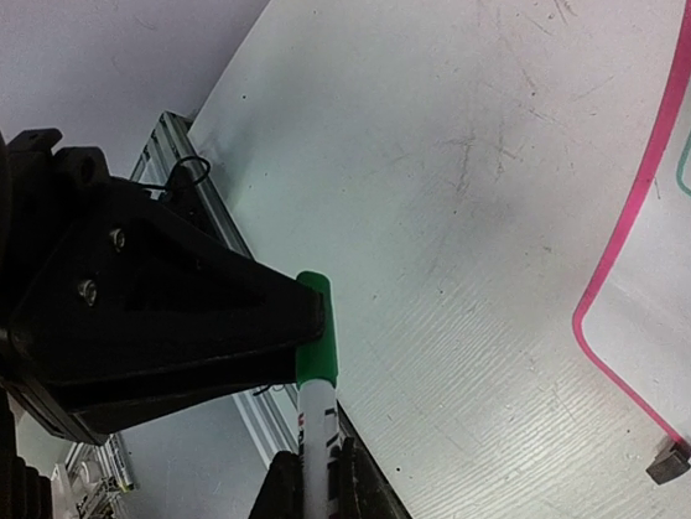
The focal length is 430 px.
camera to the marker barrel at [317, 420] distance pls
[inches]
3.8 in.
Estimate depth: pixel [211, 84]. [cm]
53.7 cm.
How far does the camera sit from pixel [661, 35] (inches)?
7.9 in.
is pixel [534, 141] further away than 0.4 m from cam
No.
